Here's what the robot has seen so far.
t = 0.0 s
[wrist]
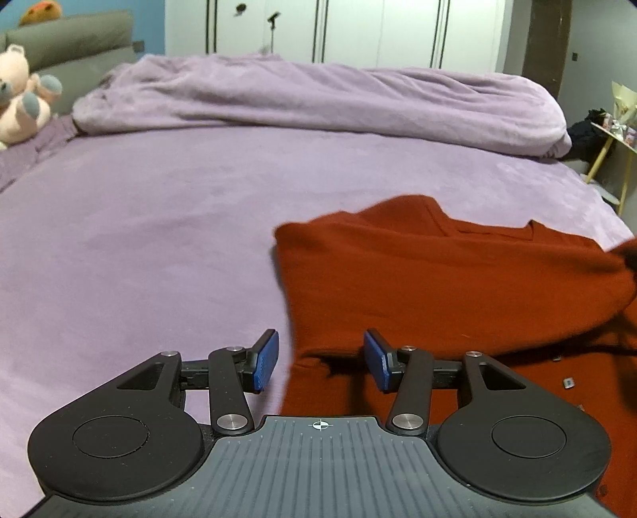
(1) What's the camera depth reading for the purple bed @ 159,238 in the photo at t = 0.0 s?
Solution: 0.274m
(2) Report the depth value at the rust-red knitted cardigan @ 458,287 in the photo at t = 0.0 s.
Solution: 0.207m
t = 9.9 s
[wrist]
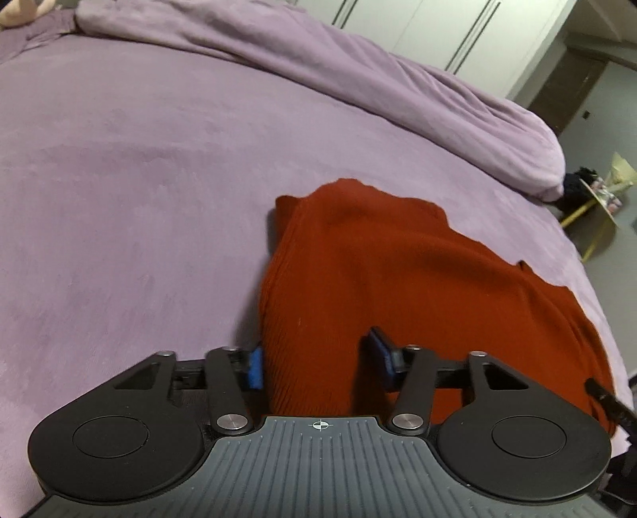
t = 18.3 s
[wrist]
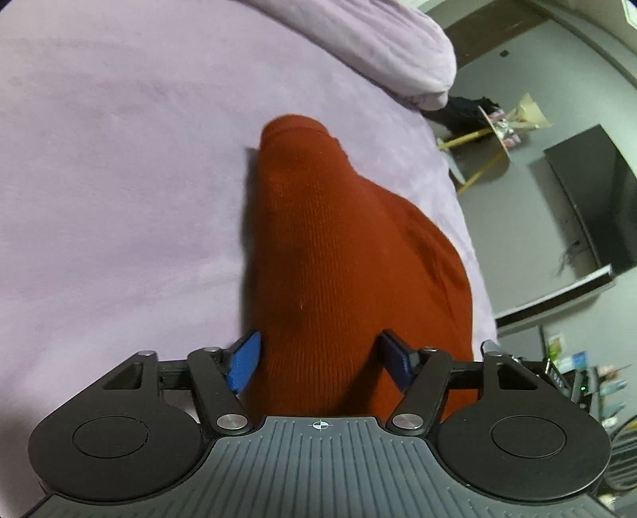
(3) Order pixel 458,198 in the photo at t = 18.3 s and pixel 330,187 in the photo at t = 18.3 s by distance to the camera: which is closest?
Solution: Pixel 330,187 in the photo at t = 18.3 s
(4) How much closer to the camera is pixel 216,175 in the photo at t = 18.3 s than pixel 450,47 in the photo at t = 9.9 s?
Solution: 1.212m
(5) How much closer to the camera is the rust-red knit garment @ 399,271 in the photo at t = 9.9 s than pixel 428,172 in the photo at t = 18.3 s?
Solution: 0.325m
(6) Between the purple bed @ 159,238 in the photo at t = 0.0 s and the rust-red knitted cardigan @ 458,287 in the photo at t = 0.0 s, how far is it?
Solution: 0.281m
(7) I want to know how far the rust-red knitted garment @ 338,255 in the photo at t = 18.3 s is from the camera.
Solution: 0.151m
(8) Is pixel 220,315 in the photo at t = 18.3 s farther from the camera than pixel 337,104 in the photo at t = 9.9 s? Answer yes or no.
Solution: No
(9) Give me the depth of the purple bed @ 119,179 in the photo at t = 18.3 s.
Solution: 0.144m
